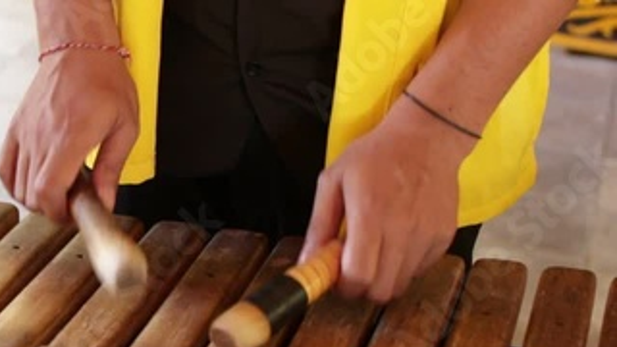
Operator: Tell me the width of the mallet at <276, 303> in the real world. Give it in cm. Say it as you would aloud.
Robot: Three centimetres.
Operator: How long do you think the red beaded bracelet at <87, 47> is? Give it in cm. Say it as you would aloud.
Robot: Six centimetres.
